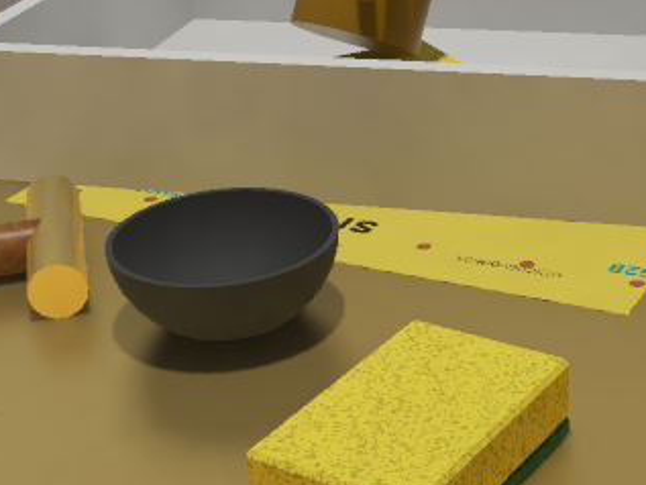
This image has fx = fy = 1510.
**Question:** Compare the depth of the spot at pixel (x=143, y=139) and the sponge near (x=410, y=449); which is closer to the camera?
**Answer:** sponge near (x=410, y=449)

**Question:** For my depth test, please say which of the spot at pixel (x=367, y=21) and the spot at pixel (x=318, y=221) is the farther object.
**Answer:** spot at pixel (x=367, y=21)

**Question:** The spot at pixel (x=461, y=113) is how far from the camera? (Unit: centimetres) Leave out the unit.
**Answer:** 73.2

**Question:** What distance is the spot at pixel (x=418, y=435) from the camera at? (Unit: centimetres) Leave out the unit.
**Answer:** 51.7

**Question:** Distance of the spot at pixel (x=253, y=206) from the lens? (Unit: centimetres) Leave out the unit.
**Answer:** 70.3

**Question:** Estimate how far from the lens the spot at pixel (x=543, y=80) is. (Unit: centimetres) Leave out the unit.
**Answer:** 71.0

**Question:** How far do you reckon the spot at pixel (x=253, y=206) is from the spot at pixel (x=543, y=80)? (Unit: centimetres) Leave out the unit.
**Answer:** 14.9

